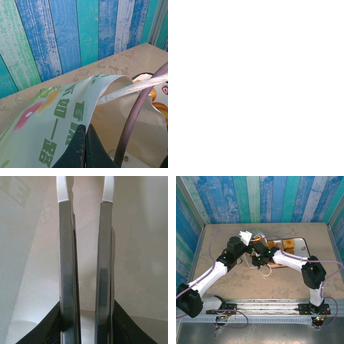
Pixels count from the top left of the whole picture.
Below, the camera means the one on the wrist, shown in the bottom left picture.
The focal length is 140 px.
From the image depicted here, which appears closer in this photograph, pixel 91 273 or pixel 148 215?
pixel 148 215

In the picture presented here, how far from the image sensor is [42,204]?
0.21m

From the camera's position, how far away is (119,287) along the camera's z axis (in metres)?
0.17

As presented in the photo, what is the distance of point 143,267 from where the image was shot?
157mm

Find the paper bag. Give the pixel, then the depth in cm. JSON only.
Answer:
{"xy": [155, 246], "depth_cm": 15.1}

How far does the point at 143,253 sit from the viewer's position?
157mm

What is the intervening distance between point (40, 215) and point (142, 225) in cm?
15.0

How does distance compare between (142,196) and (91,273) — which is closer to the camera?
(142,196)

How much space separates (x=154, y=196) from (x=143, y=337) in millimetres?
149

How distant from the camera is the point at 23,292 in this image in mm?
240

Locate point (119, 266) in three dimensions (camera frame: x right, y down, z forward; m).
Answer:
(0.044, 0.008, 0.169)

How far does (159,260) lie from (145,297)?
0.153ft

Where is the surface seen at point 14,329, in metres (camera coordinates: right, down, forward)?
(-0.129, 0.130, 0.256)

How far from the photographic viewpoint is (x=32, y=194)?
217 millimetres

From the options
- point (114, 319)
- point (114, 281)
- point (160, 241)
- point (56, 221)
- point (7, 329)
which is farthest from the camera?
point (7, 329)

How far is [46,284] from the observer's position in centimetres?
21.8

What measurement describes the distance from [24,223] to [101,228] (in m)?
0.19

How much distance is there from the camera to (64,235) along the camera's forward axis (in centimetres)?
8.0
